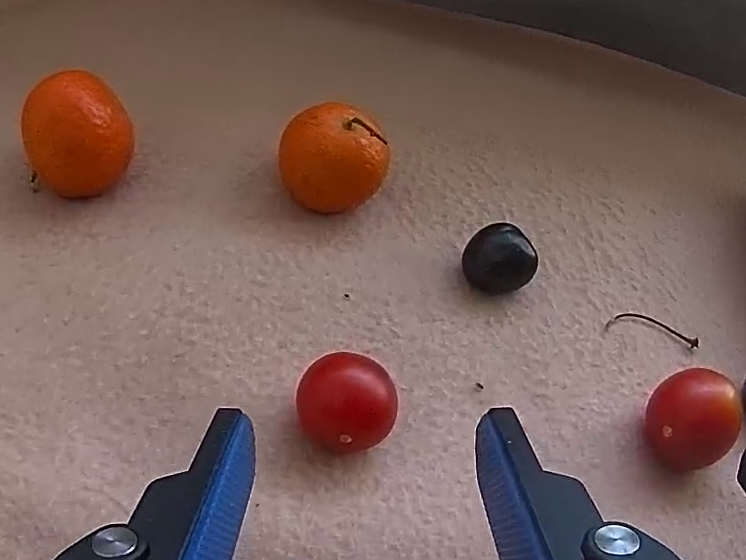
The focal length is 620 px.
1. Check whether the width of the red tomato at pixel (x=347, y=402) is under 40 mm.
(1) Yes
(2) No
1
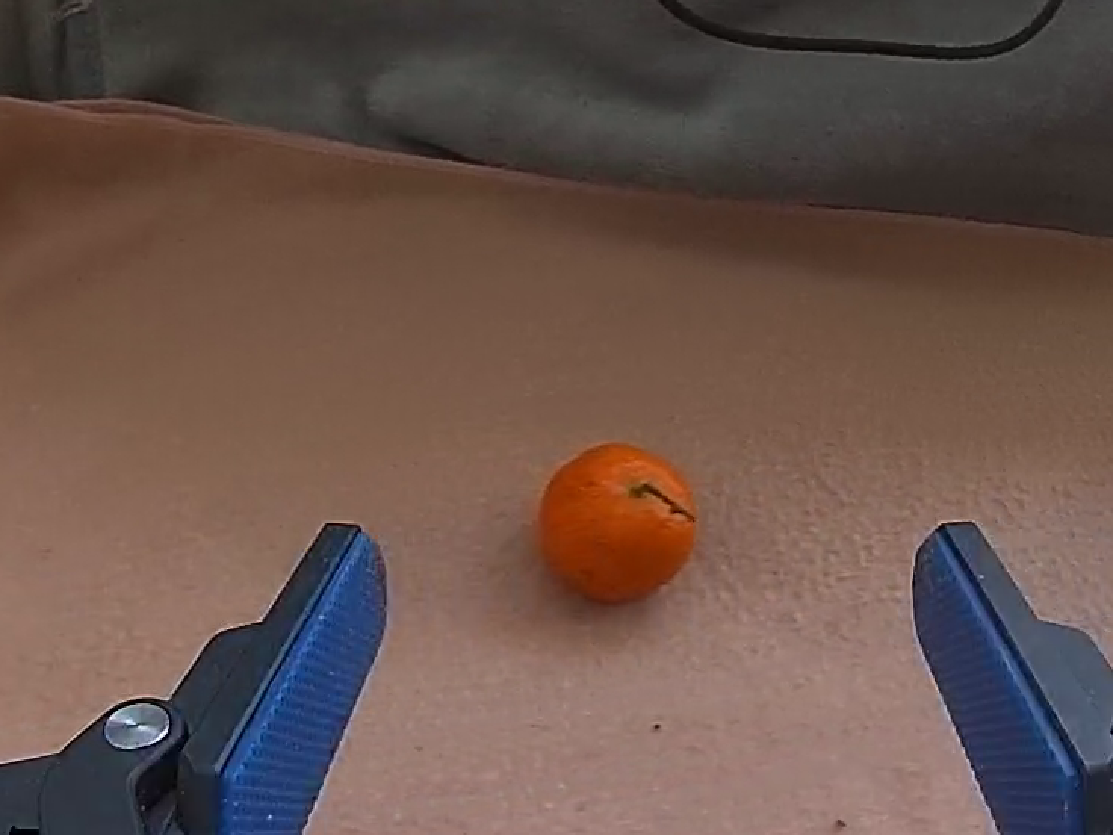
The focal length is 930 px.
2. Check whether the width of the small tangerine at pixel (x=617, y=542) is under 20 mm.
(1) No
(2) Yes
1
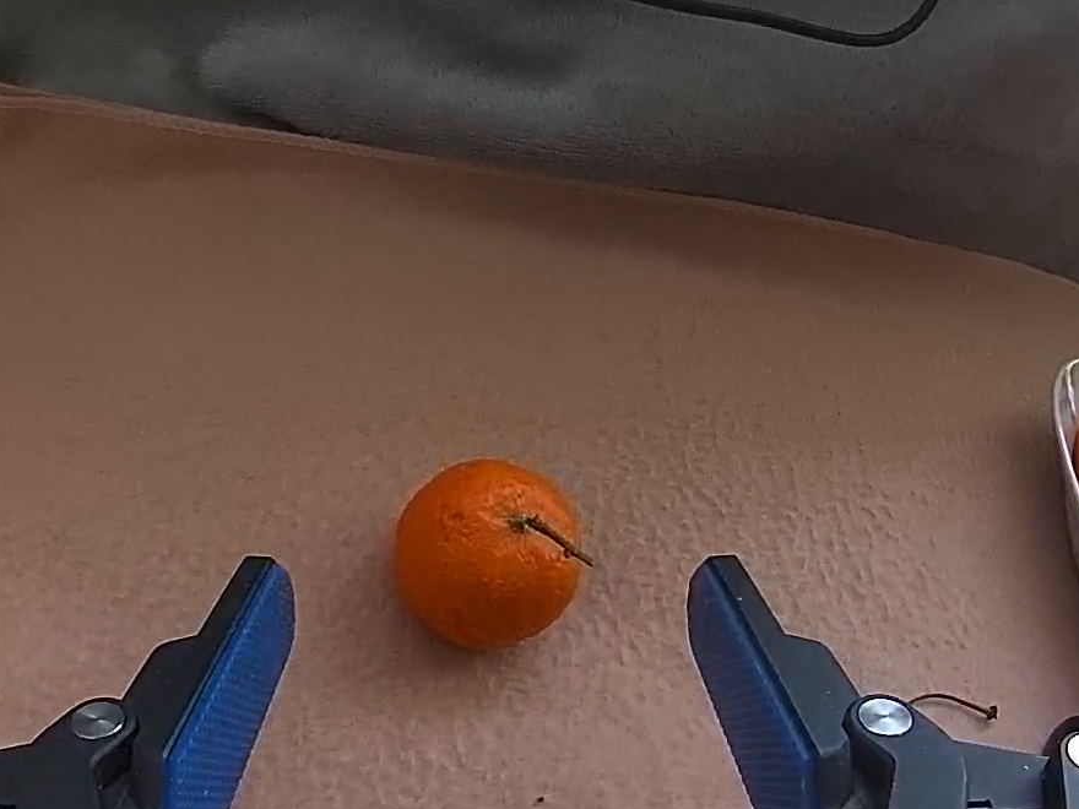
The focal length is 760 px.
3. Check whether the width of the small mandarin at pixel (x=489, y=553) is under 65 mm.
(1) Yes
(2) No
1
